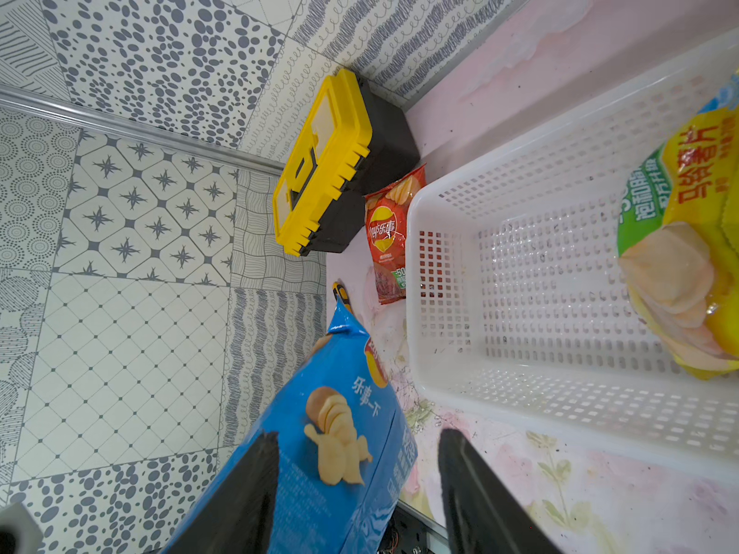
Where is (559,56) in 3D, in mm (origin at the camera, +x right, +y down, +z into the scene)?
(241, -263, 402)

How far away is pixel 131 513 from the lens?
2.023ft

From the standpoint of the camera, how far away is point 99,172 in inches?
26.02

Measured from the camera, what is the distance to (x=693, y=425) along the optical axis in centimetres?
23.9

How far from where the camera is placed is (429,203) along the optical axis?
17.32 inches

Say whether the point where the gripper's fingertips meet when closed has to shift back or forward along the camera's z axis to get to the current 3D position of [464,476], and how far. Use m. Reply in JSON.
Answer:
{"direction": "back", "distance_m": 0.020}

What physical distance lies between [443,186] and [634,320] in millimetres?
241

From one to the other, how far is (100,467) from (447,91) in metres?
0.947

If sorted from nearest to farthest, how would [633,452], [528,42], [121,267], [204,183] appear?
[633,452], [528,42], [121,267], [204,183]

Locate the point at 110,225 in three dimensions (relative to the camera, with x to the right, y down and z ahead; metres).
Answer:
(-0.574, -0.106, 0.658)

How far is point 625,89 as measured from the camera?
25.1cm

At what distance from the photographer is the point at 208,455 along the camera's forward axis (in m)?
0.707

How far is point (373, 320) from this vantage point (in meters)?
0.685

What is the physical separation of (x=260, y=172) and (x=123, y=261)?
0.405 m

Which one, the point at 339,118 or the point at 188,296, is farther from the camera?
the point at 188,296

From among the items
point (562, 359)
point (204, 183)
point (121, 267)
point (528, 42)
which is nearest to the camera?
point (562, 359)

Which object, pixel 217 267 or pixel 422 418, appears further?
pixel 217 267

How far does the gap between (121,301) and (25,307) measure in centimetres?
14.7

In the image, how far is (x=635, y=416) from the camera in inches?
10.44

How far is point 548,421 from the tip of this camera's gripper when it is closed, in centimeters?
25.6

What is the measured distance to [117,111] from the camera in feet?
2.157

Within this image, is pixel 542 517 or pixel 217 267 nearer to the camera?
pixel 542 517

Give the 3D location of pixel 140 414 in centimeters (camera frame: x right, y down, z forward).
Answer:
(-48.9, 27.3, 64.4)

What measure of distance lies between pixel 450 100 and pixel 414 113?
9.8cm

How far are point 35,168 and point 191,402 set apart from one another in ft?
1.832

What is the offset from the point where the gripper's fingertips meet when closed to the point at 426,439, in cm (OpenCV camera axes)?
(9.9, 20.7, 43.9)

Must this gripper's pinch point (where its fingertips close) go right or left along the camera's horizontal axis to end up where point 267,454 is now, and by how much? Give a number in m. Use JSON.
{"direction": "left", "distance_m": 0.023}
